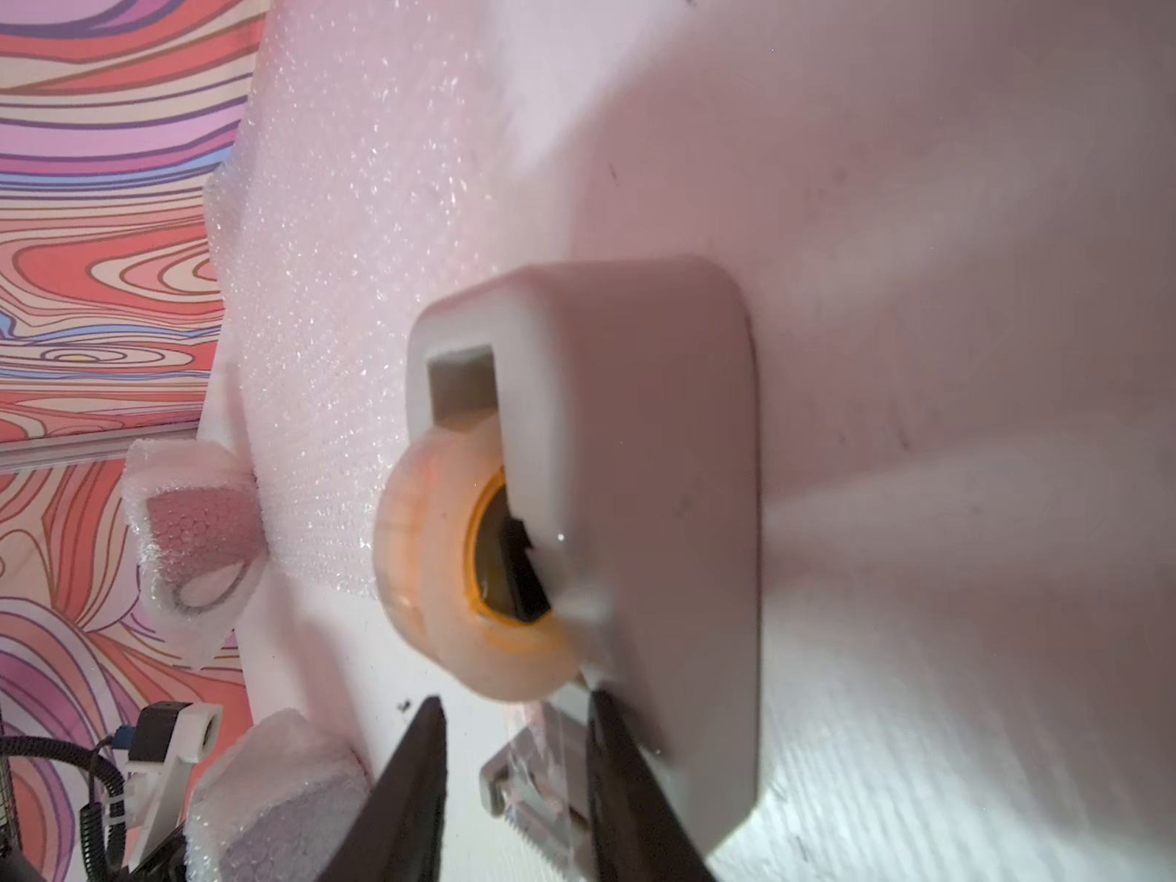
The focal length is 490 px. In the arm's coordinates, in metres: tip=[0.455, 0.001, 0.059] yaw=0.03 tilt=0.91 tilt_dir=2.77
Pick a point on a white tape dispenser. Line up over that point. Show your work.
White tape dispenser: at (664, 458)
Spot straight below the gripper: (572, 695)
Error right in the picture ≈ 0.015 m
Error up in the picture ≈ 0.049 m
Picture right, in the arm's axes = (cos(yaw), sin(yaw)) = (cos(0.03), sin(0.03)) = (1.000, 0.030)
Picture up, in the arm's axes = (-sin(yaw), cos(yaw)) = (-0.030, 1.000)
Move = error right · picture right + error up · picture up = 0.015 · (1.000, 0.030) + 0.049 · (-0.030, 1.000) = (0.014, 0.049) m
Target = tip + move = (0.455, 0.001) + (0.014, 0.049) = (0.469, 0.050) m
Distance to move = √(0.014² + 0.049²) = 0.051 m
Lined up before moving (within 0.02 m)? 0.051 ≥ 0.02, so no
